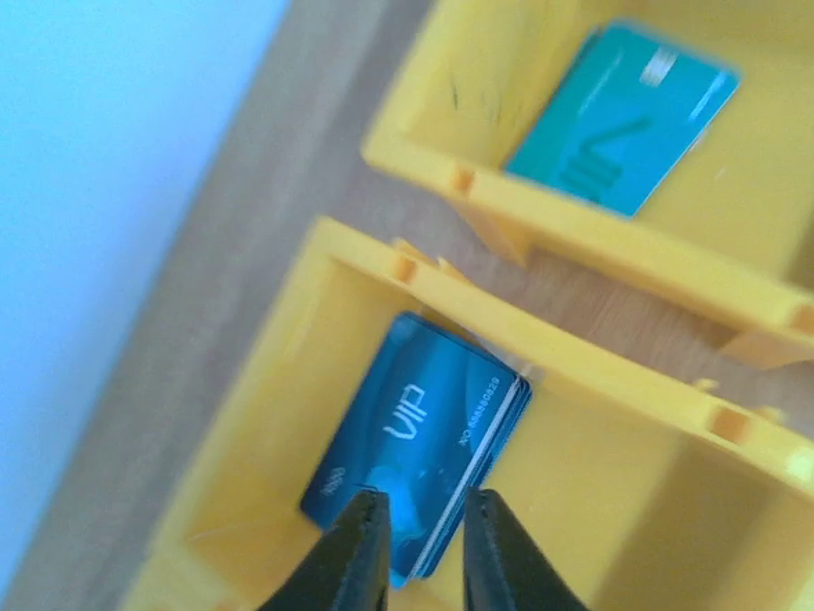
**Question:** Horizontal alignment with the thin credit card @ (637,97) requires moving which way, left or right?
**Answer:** Right

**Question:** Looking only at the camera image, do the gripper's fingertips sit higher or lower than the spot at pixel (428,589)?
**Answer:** Higher

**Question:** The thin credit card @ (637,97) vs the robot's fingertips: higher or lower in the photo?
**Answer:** Higher

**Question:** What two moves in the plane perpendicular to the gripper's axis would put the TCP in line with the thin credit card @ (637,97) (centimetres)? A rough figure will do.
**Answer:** Right 8 centimetres and up 6 centimetres

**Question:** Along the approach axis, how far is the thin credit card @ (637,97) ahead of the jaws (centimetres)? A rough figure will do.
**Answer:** Roughly 15 centimetres

